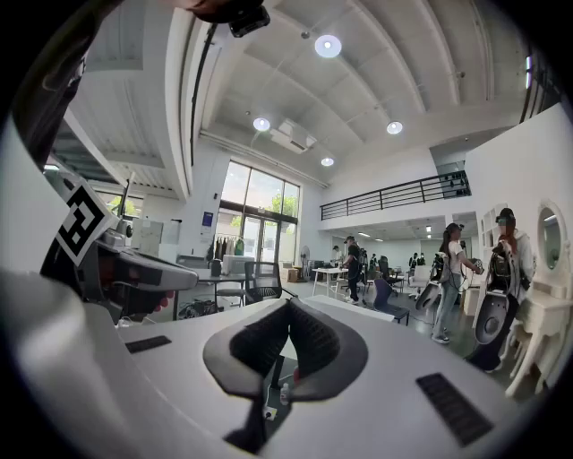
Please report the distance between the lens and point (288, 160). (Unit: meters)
6.10 m
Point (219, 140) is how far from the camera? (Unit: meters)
4.31 m
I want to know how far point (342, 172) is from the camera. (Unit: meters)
6.55 m
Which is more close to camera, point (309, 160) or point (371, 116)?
point (371, 116)
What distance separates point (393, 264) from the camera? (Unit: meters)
5.91 m
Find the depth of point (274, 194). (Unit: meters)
6.18 m
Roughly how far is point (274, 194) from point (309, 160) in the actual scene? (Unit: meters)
2.92 m
